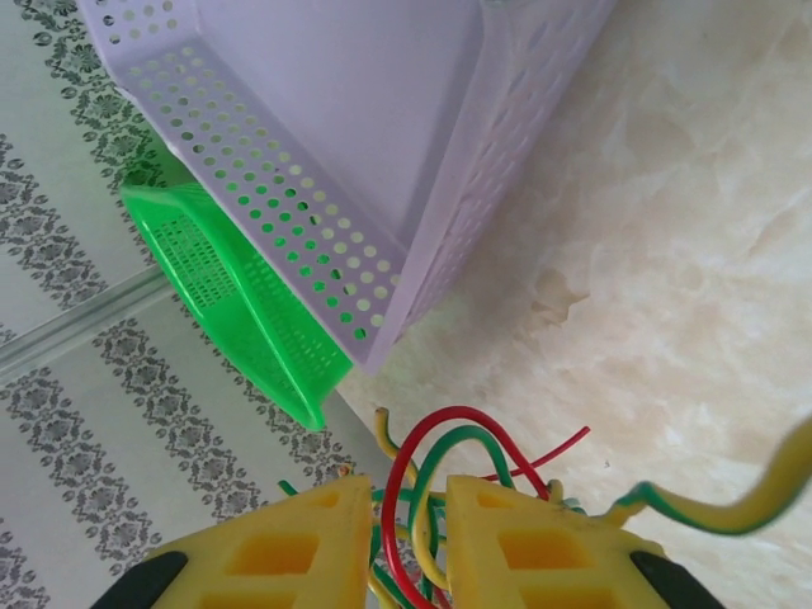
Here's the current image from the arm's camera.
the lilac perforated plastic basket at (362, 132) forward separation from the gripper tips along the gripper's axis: 27 centimetres.
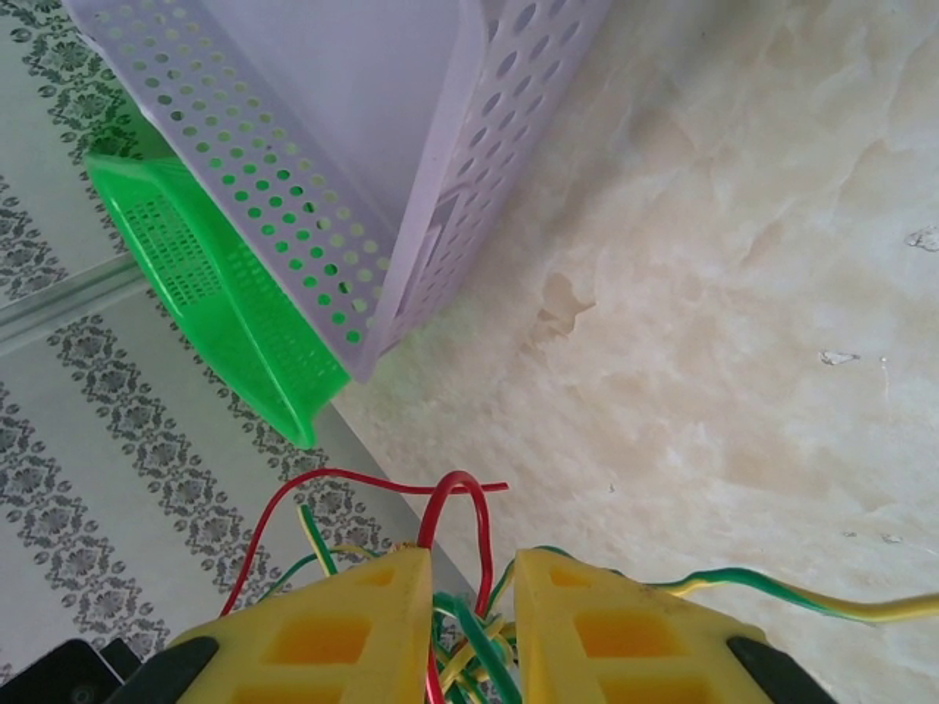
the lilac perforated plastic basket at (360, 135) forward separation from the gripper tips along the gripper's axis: 30 centimetres.
